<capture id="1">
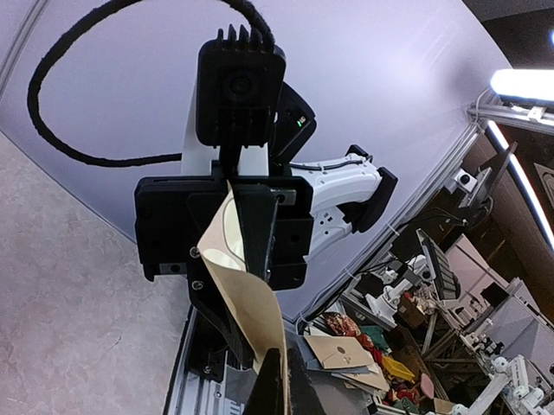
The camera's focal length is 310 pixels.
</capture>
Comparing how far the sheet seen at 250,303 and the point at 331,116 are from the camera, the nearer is the sheet seen at 250,303.
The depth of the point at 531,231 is 3.08m.
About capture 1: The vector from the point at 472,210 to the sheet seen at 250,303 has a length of 0.67m.
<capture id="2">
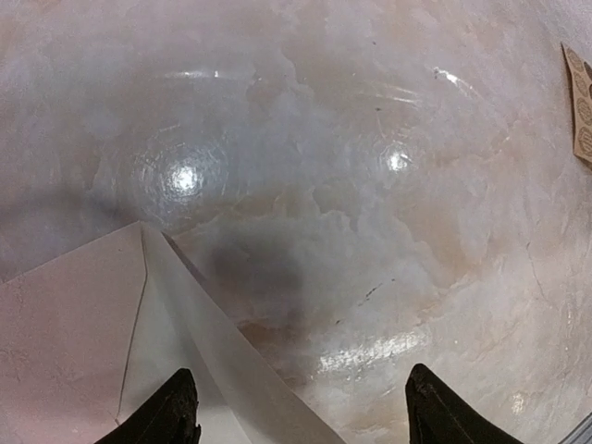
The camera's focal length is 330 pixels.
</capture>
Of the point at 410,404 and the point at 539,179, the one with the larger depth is the point at 539,179.
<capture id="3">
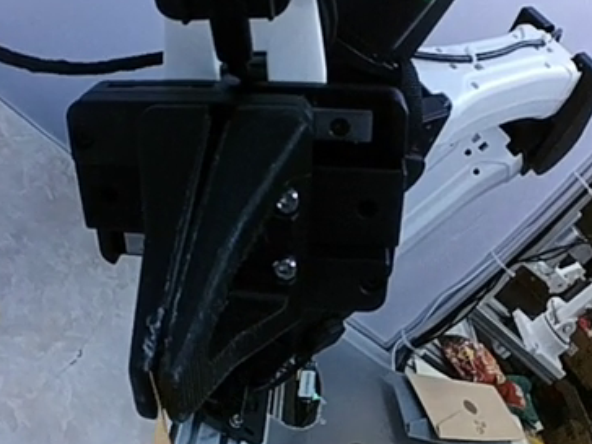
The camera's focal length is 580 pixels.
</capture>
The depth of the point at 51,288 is 0.46m.
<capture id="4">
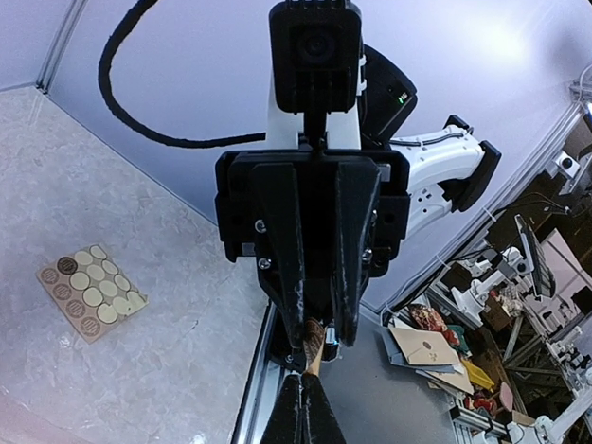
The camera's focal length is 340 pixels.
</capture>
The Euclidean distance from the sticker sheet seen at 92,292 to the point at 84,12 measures 0.64m.
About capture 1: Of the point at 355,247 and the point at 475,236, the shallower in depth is the point at 355,247.
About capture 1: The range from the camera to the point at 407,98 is 0.61m.
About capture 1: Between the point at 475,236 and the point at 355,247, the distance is 4.21m.
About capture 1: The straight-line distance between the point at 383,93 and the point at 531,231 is 4.03m.
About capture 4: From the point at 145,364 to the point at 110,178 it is 0.35m.
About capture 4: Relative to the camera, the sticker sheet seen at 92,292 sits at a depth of 0.35m.
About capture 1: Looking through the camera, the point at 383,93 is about 0.61m away.
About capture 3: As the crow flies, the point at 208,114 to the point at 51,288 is 0.38m.
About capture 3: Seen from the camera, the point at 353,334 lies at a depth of 0.78m.
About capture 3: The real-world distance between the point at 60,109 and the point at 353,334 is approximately 0.48m.
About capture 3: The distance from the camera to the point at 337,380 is 0.68m.
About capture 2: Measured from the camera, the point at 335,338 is 0.13m away.
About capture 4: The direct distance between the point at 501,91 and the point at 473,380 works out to 2.43m.
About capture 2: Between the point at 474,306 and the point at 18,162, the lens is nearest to the point at 18,162.
